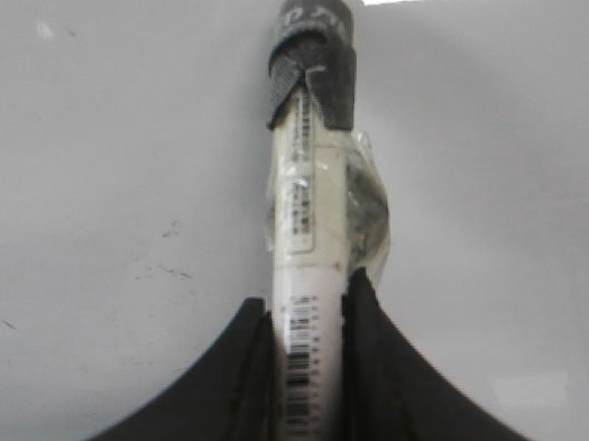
The camera's distance to point <156, 125> is greater than its distance to point <444, 404> by 80 millimeters.
The camera's distance to point <496, 132> is greater than its distance to the white marker at <309, 250> by 46 millimeters.
The camera's distance to point <540, 314> is greater than its distance to point <249, 367> by 87 millimeters.
Point <72, 91> appears at a camera distance of 157 millimeters.
The distance from the camera to point <193, 246> is 173 millimeters.
Point <249, 367> and the white marker at <309, 250> are 30 millimeters apart.
